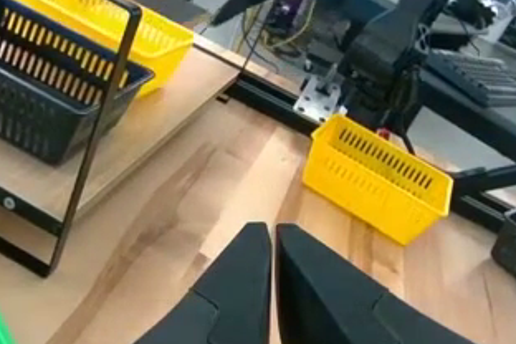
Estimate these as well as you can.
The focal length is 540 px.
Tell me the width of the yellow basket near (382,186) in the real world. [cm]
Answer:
Somewhere near 14.3 cm.
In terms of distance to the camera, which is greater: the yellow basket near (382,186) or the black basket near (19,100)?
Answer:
Farther: the yellow basket
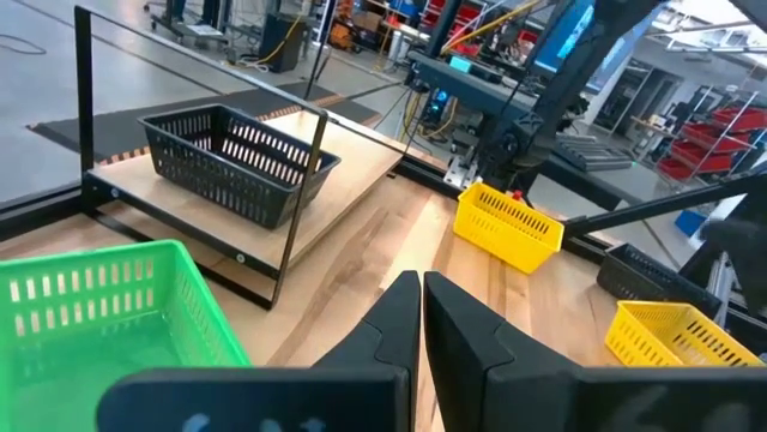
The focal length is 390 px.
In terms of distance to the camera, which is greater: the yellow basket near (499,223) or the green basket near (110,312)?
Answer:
Farther: the yellow basket
